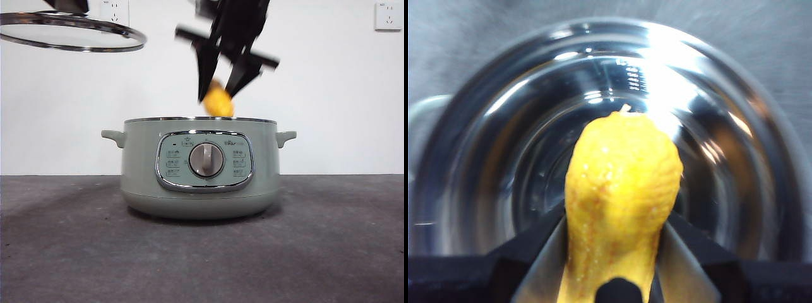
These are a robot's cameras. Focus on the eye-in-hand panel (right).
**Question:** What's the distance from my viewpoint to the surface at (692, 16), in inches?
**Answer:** 13.3 in

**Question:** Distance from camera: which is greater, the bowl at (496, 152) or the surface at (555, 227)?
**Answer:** the bowl at (496, 152)

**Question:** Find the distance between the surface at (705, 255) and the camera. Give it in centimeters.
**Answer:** 7.5 cm

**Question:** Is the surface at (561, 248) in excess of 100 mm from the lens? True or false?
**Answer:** false

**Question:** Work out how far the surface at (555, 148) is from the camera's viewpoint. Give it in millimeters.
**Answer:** 250 mm

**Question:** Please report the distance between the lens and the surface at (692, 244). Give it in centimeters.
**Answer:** 8.1 cm

